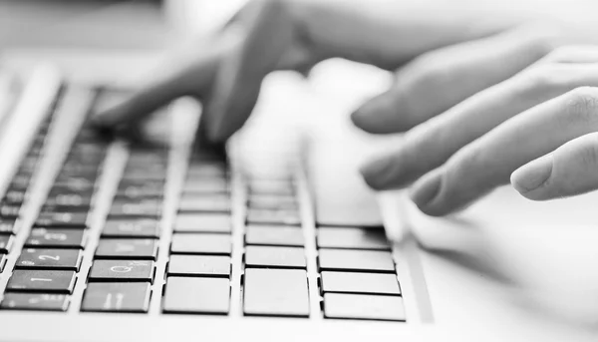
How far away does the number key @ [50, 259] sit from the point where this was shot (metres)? about 0.239 metres
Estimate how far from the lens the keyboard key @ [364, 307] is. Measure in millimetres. about 229 millimetres
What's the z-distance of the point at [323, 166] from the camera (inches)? about 11.9 inches
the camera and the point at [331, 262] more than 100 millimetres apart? yes
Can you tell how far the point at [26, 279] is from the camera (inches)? about 9.1 inches
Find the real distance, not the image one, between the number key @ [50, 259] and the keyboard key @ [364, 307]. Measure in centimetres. about 7.1 centimetres
